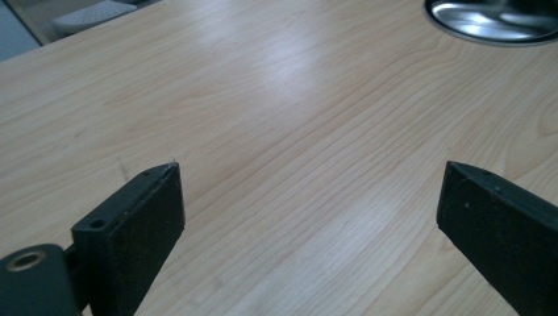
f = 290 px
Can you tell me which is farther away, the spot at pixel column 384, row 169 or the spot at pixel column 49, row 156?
the spot at pixel column 49, row 156
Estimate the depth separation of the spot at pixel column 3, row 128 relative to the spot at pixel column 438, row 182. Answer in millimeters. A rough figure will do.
79 millimeters
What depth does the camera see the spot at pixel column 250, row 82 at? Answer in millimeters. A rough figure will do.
279 millimeters
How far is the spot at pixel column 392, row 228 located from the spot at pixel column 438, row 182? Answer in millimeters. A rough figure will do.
49 millimeters
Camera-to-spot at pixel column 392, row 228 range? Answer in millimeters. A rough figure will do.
176 millimeters
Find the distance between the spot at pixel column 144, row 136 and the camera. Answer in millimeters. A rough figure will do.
247 millimeters
